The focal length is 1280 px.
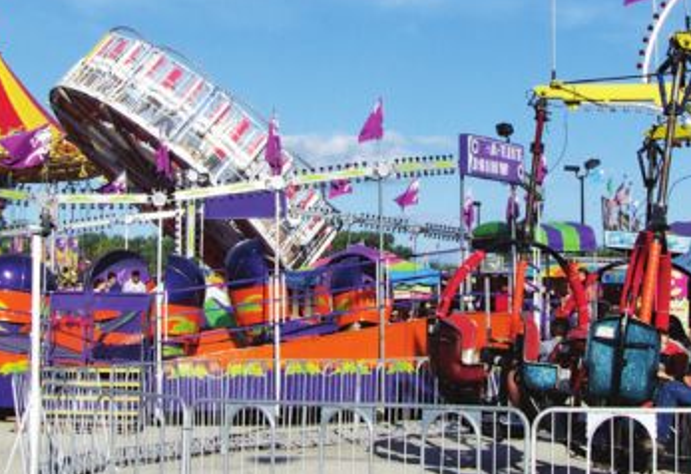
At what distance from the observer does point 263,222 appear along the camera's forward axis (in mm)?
34396

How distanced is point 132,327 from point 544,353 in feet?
28.4

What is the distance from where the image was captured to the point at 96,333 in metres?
19.2

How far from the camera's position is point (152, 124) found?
108 feet

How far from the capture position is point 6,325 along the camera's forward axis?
19825mm

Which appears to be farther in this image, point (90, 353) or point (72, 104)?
point (72, 104)

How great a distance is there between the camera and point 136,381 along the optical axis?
56.0 feet

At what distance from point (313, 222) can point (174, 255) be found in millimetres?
12288

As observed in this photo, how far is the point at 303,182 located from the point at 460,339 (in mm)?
7171

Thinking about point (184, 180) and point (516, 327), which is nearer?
point (516, 327)

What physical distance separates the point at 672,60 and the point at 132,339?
422 inches

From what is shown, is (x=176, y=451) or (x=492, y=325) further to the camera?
(x=492, y=325)

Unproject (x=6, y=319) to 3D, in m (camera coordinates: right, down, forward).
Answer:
(-5.20, 1.27, 19.81)

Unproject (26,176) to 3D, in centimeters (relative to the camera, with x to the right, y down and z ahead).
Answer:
(-1114, -213, 4500)

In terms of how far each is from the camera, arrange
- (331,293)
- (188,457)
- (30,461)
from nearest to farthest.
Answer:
(188,457), (30,461), (331,293)

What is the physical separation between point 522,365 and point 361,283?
9.81 m

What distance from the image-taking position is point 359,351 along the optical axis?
1791 cm

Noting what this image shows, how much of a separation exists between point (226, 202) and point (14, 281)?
3853 mm

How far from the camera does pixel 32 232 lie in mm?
10114

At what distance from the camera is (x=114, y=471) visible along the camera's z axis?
918cm

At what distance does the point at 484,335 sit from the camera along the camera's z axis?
45.6 feet

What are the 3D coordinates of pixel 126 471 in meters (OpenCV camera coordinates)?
(-1.83, 1.95, 10.75)

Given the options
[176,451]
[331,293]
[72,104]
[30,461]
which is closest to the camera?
[30,461]
